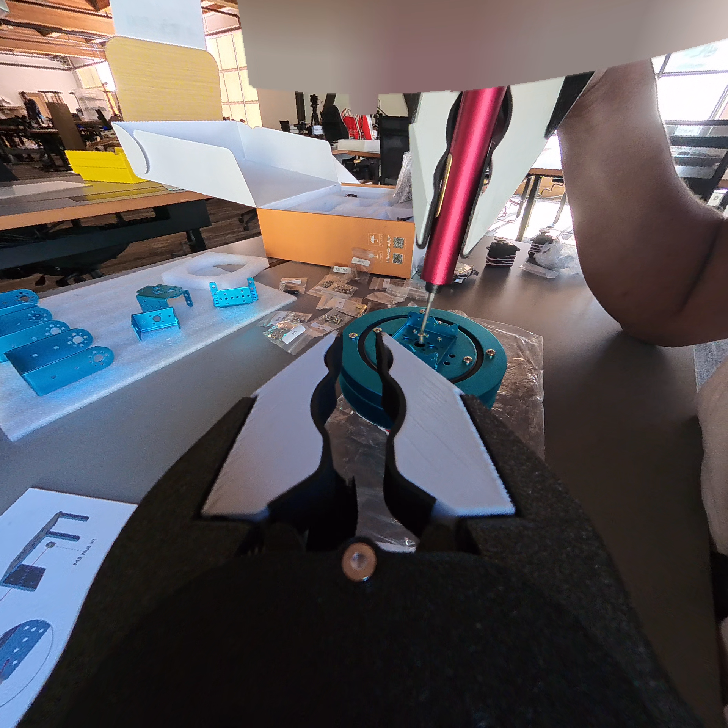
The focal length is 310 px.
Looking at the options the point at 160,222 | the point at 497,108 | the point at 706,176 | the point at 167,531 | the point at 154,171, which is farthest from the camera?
the point at 706,176

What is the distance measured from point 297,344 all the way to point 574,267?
495 millimetres

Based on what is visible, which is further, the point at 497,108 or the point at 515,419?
the point at 515,419

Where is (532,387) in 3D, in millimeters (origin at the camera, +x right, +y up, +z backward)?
(164, -23, -297)

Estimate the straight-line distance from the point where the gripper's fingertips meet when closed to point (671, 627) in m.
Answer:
0.218

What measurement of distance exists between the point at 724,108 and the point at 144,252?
674.5 centimetres

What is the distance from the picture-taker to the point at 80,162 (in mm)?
1181

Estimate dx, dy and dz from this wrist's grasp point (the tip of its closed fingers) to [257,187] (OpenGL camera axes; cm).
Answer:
(-21.9, 35.0, -47.7)

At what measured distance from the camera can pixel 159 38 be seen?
2.945 feet

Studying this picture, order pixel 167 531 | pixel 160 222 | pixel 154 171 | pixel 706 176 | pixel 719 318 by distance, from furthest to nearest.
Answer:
pixel 706 176, pixel 160 222, pixel 154 171, pixel 719 318, pixel 167 531

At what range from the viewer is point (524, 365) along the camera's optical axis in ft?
1.063

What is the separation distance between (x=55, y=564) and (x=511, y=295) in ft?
1.754

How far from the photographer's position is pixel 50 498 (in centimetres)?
20.6

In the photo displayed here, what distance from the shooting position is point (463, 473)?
0.071 metres

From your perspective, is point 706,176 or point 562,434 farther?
point 706,176

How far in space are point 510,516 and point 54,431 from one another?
1.125ft

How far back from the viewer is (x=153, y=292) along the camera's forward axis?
39.0 centimetres

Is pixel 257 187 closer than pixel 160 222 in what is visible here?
Yes

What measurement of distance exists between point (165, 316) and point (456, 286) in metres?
0.405

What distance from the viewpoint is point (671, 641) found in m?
0.153

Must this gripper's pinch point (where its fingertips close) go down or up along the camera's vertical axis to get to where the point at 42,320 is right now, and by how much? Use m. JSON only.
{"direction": "up", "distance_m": 0.038}

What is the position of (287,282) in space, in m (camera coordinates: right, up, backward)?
(-0.119, 0.126, -0.473)

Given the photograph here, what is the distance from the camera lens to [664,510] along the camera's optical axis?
0.673ft

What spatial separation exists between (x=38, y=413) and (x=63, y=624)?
0.185 metres

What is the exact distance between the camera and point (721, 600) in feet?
0.546

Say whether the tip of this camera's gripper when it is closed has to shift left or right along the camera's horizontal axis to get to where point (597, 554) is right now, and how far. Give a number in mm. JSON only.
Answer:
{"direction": "right", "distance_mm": 43}

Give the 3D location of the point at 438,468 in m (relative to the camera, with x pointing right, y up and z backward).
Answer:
(0.018, -0.025, -0.072)
